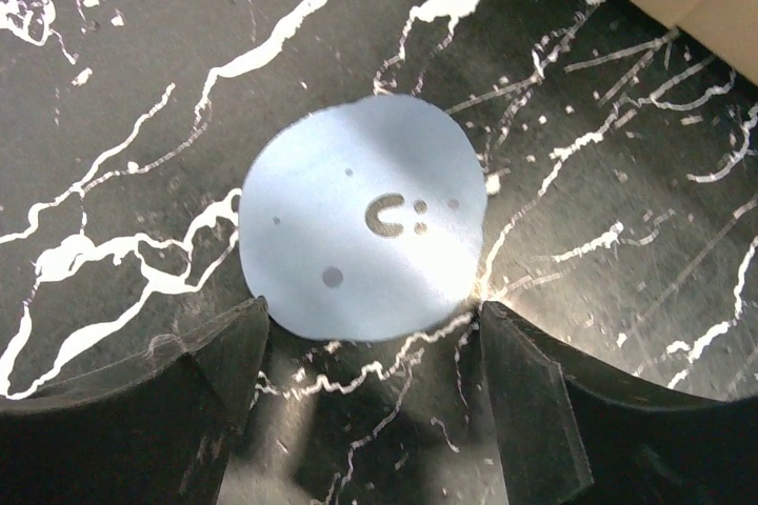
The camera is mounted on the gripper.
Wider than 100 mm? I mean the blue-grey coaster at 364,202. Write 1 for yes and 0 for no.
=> 0
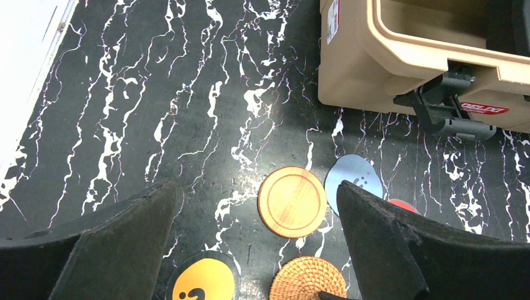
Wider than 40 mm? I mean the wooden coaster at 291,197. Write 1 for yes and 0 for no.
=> 1
